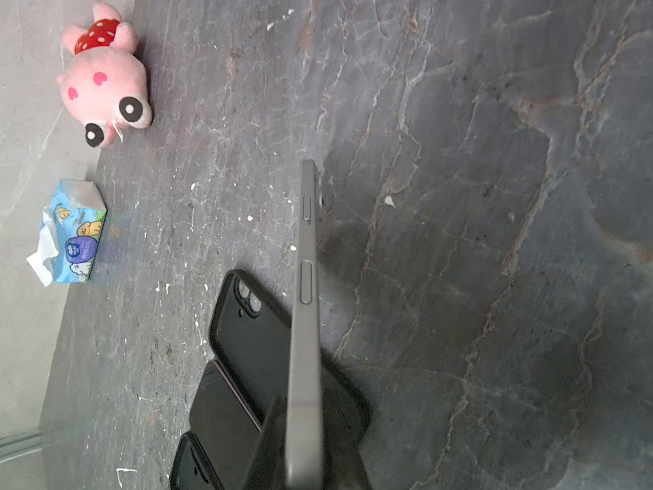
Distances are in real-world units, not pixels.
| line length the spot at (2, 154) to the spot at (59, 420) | 18.5 inches. |
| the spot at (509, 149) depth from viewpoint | 5.9 inches. |
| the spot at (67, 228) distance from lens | 18.1 inches. |
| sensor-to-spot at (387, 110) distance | 7.4 inches. |
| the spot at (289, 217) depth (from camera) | 9.2 inches. |
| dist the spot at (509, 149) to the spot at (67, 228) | 22.6 inches. |
